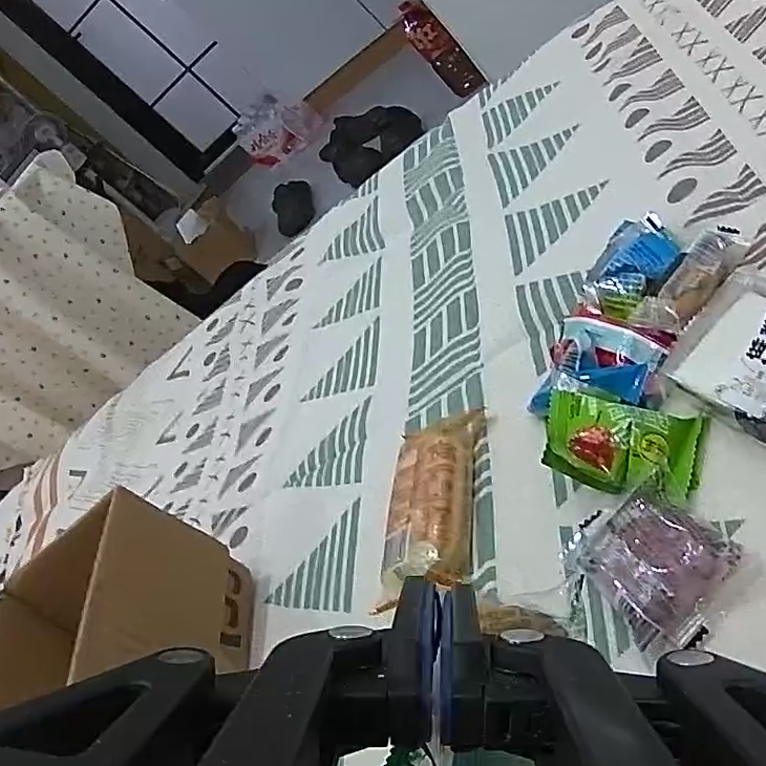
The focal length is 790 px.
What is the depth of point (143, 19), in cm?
281.5
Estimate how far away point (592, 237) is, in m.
0.402
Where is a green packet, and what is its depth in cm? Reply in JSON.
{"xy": [609, 444], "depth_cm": 27.8}
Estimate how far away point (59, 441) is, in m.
0.966
